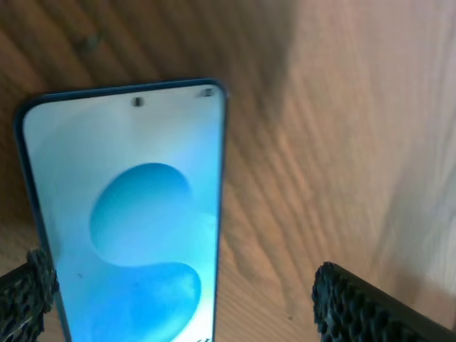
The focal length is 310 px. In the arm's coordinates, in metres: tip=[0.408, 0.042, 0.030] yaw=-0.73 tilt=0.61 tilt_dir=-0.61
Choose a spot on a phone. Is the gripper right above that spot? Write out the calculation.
Phone: at (121, 145)
Going straight down, the gripper lands at: (134, 231)
Offset right in the image ≈ -0.003 m
Offset up in the image ≈ 0.035 m
Image right, in the arm's axes = (cos(yaw), sin(yaw)) = (cos(-0.73), sin(-0.73)) = (0.745, -0.667)
Image up, in the arm's axes = (-sin(yaw), cos(yaw)) = (0.667, 0.745)
Move = offset right × image right + offset up × image up = -0.003 × (0.745, -0.667) + 0.035 × (0.667, 0.745) = (0.021, 0.028) m
Target = tip + move = (0.408, 0.042) + (0.021, 0.028) = (0.429, 0.070) m
Distance to move = √(0.021² + 0.028²) = 0.035 m
Lined up (within 0.02 m)? 0.035 ≥ 0.02, so no
